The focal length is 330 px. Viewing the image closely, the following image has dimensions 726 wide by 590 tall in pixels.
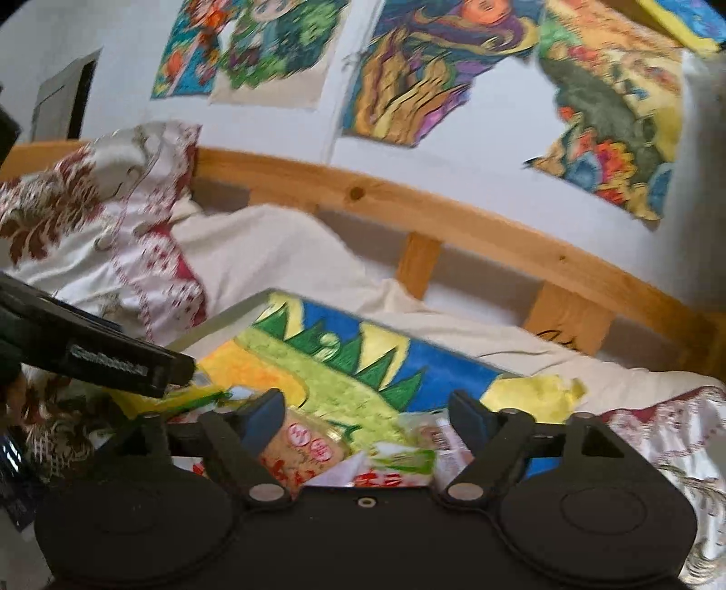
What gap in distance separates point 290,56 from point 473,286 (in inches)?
19.98

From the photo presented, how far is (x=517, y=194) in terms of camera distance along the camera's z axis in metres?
0.433

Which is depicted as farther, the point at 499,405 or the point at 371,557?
the point at 499,405

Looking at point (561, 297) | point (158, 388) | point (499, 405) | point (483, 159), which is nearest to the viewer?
point (158, 388)

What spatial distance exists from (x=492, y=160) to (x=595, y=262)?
204 mm

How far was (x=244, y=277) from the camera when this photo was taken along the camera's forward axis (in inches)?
15.84

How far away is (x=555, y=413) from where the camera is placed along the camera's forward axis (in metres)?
0.273

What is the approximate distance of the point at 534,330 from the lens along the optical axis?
41.5cm

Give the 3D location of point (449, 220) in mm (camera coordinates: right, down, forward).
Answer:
(106, -118, 413)

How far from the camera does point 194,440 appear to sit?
0.078m

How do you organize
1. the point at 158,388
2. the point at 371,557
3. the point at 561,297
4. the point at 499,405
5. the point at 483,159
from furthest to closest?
the point at 483,159, the point at 561,297, the point at 499,405, the point at 158,388, the point at 371,557

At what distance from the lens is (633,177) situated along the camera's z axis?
0.358 m

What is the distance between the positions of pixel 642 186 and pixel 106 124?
1293 millimetres

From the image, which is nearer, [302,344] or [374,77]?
[302,344]

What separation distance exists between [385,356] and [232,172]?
1.320ft

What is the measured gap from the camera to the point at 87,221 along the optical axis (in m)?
0.322

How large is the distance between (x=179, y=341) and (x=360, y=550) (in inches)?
11.63

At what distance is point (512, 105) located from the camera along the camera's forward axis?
39.4 cm

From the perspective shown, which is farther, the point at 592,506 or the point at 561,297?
the point at 561,297

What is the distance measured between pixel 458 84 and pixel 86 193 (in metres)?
0.543

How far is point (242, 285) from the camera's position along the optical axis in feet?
1.312

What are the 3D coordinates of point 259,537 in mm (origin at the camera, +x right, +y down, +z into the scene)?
(-17, 36, 44)

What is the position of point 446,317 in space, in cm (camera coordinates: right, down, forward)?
(9.6, 0.4, 40.0)
